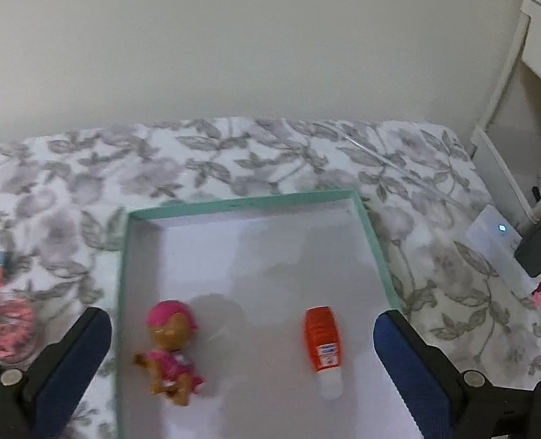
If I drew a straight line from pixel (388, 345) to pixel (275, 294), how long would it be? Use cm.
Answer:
It's about 18.6 cm.
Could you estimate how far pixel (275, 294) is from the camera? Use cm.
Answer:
It's roughly 27.8 cm from the lens.
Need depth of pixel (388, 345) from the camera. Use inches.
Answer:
3.8 in, roughly.
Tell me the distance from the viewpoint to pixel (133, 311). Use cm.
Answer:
It's roughly 25.4 cm from the lens.
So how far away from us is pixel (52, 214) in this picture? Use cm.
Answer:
Estimated at 31.6 cm.
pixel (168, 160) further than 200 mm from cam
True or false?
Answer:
true
